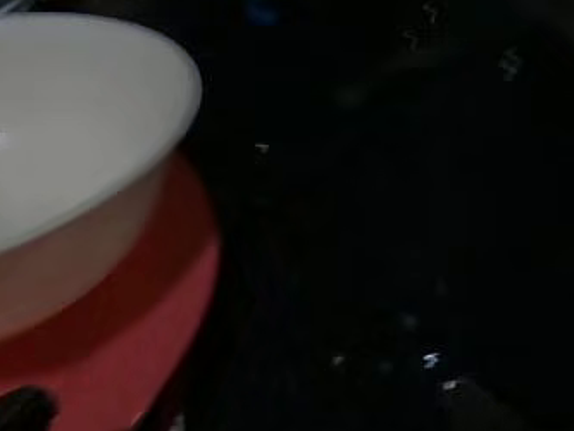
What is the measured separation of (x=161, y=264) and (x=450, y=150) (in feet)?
0.42

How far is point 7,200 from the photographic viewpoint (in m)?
0.23

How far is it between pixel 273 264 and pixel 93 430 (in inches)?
3.41

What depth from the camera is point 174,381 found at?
180mm

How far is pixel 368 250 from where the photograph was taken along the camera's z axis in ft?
0.74

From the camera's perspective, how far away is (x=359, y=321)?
0.651ft

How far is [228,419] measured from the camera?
170 mm

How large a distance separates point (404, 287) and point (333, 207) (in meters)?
0.05

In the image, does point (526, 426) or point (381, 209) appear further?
point (381, 209)

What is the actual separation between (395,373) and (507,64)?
194mm

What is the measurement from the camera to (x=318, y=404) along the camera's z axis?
0.570 ft

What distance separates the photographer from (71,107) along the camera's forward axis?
0.23m

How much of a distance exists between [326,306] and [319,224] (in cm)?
4.0

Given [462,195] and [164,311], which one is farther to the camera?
[462,195]

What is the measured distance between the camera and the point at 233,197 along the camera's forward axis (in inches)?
9.98

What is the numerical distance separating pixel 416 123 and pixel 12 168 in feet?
0.51

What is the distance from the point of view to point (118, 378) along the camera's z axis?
16.3cm

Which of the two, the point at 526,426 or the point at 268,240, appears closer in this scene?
the point at 526,426

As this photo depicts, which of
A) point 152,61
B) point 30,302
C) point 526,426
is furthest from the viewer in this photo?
point 152,61

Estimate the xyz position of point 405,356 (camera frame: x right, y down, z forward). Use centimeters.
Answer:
(3.1, 3.7, 18.7)

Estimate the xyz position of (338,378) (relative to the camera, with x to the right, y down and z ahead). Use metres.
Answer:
(0.013, 0.042, 0.181)

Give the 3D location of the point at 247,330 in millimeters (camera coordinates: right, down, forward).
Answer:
(-11, 32, 196)

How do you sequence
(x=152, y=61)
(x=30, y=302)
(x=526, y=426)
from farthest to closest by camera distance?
(x=152, y=61), (x=30, y=302), (x=526, y=426)
